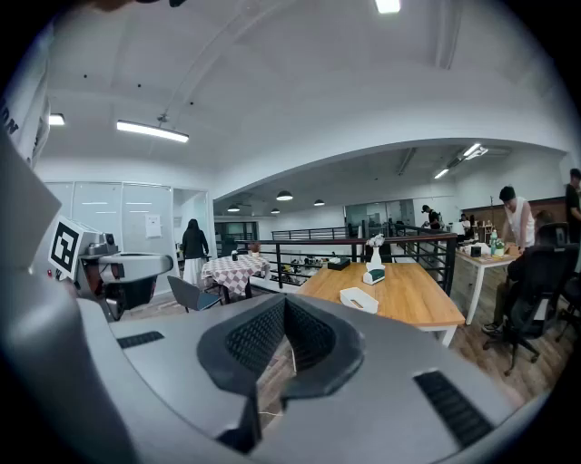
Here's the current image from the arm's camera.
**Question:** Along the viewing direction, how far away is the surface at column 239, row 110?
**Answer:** 2.2 meters or so.

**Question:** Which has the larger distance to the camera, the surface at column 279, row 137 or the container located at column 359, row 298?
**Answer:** The surface at column 279, row 137, it's more distant.

